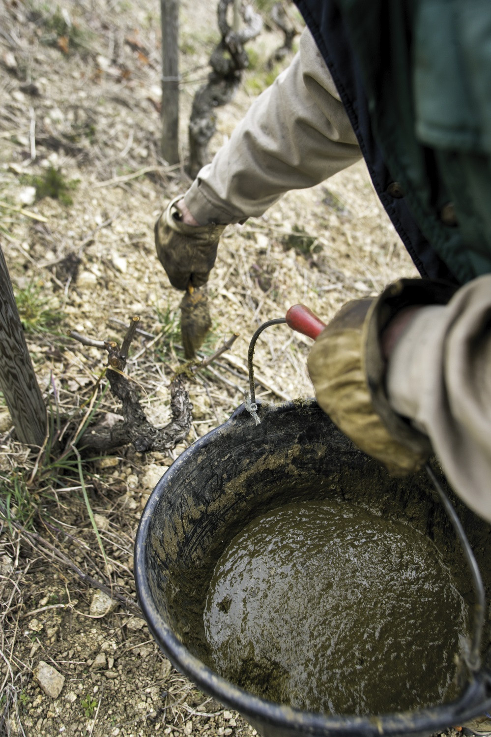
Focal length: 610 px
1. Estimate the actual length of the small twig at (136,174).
The span of the small twig at (136,174) along its longest direction is 0.203 m.
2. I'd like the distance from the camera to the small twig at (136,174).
The distance between the lens and the small twig at (136,174) is 1.397 m.
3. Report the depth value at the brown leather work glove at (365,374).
The brown leather work glove at (365,374) sits 0.473 m from the camera.
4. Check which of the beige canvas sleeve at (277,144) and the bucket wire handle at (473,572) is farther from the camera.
Of the beige canvas sleeve at (277,144) and the bucket wire handle at (473,572), the more distant from the viewpoint is the beige canvas sleeve.
